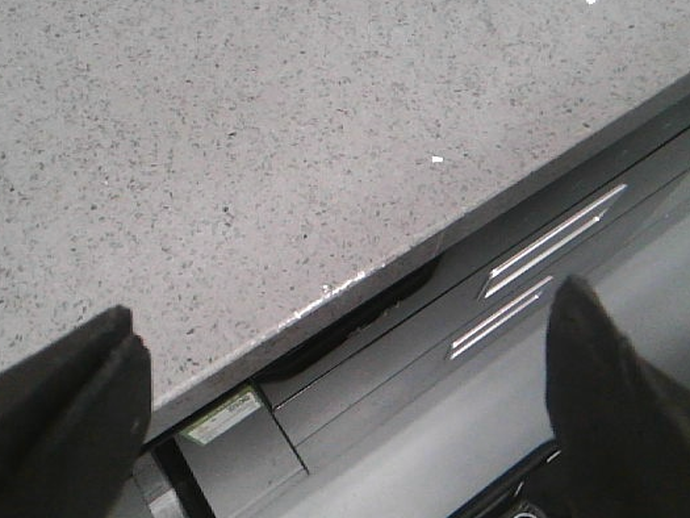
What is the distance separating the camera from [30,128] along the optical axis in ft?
1.054

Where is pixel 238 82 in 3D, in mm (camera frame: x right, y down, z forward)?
(-55, -92, 331)

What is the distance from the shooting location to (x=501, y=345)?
3.741 ft

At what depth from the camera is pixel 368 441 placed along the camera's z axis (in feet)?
3.575

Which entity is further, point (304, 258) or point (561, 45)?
point (561, 45)

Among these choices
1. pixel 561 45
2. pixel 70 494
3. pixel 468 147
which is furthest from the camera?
pixel 561 45

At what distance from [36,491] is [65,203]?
0.832 feet

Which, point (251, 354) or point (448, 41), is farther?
point (448, 41)

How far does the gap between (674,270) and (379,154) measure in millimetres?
1086

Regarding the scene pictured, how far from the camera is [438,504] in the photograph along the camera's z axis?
105.7 cm

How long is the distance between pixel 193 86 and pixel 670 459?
0.301 m

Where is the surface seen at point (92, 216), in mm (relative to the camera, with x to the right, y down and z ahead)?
(-117, -20, 303)

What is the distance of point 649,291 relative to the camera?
1.198 metres

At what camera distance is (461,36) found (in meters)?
0.341

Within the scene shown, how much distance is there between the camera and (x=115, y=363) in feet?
0.308

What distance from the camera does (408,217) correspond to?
0.988 ft

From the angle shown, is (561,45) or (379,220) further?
(561,45)

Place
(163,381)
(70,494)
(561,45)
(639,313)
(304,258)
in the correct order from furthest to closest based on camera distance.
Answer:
(639,313) > (561,45) > (304,258) > (163,381) > (70,494)

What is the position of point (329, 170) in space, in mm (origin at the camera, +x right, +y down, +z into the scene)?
(-8, -43, 311)

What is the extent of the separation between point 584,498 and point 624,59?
299 mm

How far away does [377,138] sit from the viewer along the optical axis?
1.042ft

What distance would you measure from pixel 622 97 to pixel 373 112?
12.9cm

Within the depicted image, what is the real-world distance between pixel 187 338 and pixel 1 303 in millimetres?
83
